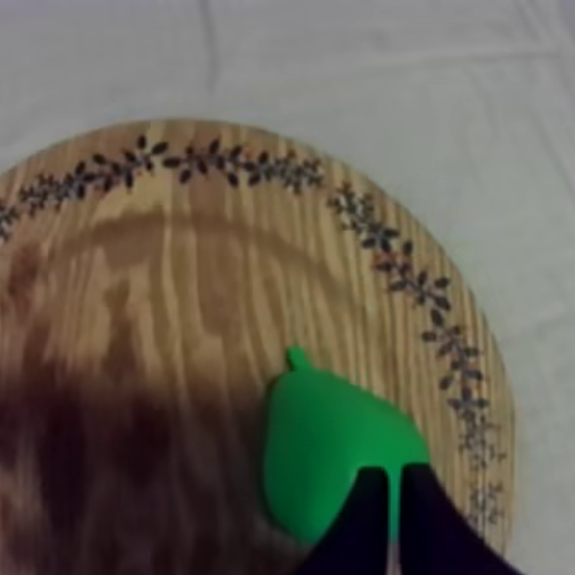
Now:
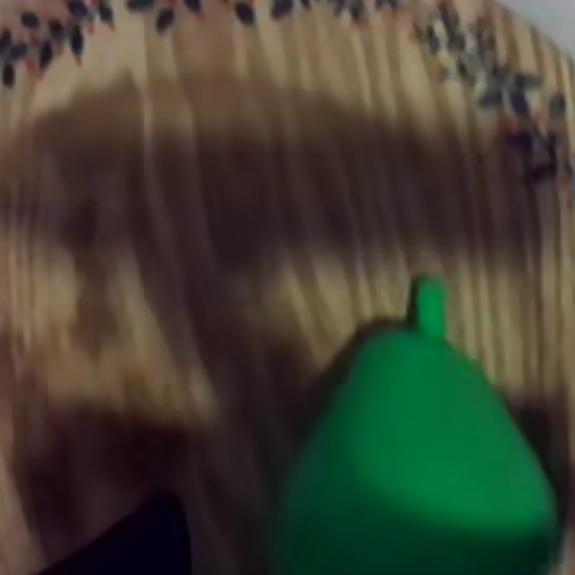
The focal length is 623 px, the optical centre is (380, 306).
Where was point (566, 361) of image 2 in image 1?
[412, 399]
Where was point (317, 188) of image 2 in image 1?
[267, 289]
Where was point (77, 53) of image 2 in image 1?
[129, 186]
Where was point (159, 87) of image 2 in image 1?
[177, 217]
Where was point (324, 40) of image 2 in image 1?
[277, 204]
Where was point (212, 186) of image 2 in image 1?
[204, 282]
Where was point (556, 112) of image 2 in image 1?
[407, 252]
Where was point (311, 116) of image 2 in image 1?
[266, 247]
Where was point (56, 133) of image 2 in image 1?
[108, 237]
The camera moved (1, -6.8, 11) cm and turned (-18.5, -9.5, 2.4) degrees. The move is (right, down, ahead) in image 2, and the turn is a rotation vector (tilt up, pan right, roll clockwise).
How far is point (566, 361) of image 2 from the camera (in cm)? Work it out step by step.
Match in image 1: (412, 399)
Lens distortion: too large to triangulate
Depth by eye ≈ 17.4 cm
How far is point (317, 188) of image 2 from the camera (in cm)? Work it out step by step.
Match in image 1: (267, 289)
Lens distortion: small
Without the rotation = (267, 289) rotated by (18.5, 9.5, -2.4) degrees = (364, 83)
Shift in y = 83 - 188 = -105 px
Pixels from centre = 83 - 306 = -223 px
Depth = (focal length · move down - pixels from centre · move ahead) / shift = (623 · (-6.8) - (-223) · 11) / (-105) = (-4236.4 - (-2453)) / (-105) = -1783.4 / (-105) = 17.0 cm
